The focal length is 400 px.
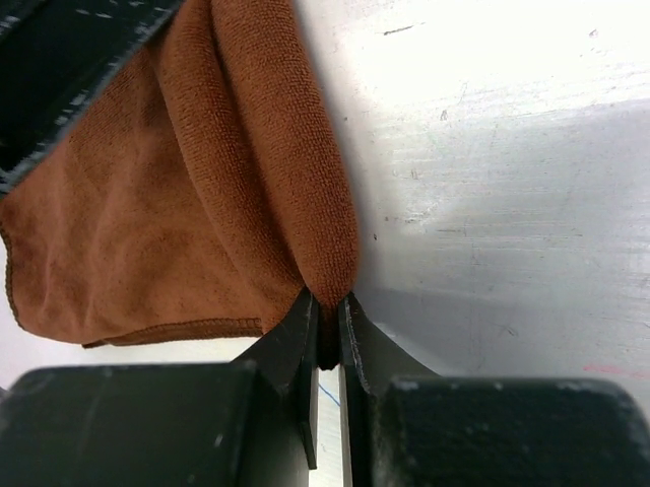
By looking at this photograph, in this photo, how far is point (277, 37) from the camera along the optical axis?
135 mm

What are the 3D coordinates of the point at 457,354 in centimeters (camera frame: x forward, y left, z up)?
(13.6, -4.2, -3.6)

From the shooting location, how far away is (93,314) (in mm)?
235

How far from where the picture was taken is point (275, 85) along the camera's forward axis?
0.453 feet

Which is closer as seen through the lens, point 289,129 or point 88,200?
point 289,129

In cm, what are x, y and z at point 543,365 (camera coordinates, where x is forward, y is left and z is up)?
(12.0, -6.4, -3.5)

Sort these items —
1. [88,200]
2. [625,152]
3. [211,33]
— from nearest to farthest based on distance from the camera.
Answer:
[625,152] → [211,33] → [88,200]

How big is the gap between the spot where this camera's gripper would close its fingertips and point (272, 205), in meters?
0.041

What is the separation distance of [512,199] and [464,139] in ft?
0.073

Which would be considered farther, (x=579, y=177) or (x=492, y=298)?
(x=492, y=298)

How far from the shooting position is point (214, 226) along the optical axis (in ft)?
0.518

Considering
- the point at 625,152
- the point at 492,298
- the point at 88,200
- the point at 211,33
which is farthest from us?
the point at 88,200

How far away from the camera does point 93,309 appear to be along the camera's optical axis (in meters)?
0.234

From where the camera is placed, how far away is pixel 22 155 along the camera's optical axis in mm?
112

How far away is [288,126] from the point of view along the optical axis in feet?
0.455

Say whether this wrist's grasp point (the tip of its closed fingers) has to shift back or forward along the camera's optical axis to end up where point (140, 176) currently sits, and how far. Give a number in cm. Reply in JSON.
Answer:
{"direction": "forward", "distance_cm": 3.5}

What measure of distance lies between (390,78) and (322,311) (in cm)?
7.7

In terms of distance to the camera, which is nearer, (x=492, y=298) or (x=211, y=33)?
(x=492, y=298)

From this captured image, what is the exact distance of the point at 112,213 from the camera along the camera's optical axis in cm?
20.5

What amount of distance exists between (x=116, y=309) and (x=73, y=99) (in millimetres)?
134

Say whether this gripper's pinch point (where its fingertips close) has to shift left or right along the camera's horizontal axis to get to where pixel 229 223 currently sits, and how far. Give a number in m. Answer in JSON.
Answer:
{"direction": "left", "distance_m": 0.038}

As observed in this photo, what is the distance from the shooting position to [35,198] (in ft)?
0.840

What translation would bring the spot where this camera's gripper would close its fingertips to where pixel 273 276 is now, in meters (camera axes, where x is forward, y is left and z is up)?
(0.004, 0.021, 0.008)

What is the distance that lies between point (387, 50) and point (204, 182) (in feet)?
0.264

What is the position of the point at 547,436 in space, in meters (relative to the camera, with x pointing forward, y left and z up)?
(0.030, -0.017, -0.014)

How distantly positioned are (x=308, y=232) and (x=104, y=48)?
8.7cm
